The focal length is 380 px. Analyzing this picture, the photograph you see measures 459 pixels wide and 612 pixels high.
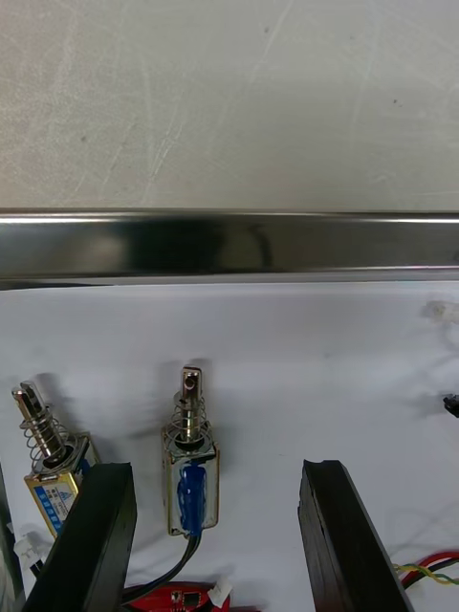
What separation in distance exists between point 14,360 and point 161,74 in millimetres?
82

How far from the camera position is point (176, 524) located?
0.114 meters

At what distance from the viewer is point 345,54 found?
0.300ft

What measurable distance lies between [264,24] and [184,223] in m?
0.057

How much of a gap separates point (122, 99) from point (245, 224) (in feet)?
0.151

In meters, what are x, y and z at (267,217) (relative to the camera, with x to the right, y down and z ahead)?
(0.009, -0.014, 0.069)

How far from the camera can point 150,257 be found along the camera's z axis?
0.223ft

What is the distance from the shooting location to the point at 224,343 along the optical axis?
11.0 centimetres

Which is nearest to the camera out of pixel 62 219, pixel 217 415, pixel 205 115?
pixel 62 219

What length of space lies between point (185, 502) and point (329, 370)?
0.059 m

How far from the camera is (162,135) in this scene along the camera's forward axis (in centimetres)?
9.0

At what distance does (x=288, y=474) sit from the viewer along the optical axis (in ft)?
0.429

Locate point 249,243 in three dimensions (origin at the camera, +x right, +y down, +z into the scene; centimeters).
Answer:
(0.5, -1.0, 7.0)

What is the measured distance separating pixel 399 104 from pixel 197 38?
54 mm

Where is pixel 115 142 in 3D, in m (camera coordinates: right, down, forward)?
(-0.025, -0.037, 0.089)

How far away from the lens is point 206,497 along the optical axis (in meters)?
0.113

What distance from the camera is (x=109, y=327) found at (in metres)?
0.102

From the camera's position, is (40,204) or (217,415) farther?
(217,415)

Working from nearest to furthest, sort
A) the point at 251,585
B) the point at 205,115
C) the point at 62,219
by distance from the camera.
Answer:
the point at 62,219 → the point at 205,115 → the point at 251,585

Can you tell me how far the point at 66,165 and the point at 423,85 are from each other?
3.66 inches

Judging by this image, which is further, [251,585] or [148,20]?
[251,585]

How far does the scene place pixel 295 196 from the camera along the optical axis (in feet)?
0.330

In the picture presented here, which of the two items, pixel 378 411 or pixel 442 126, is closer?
pixel 442 126
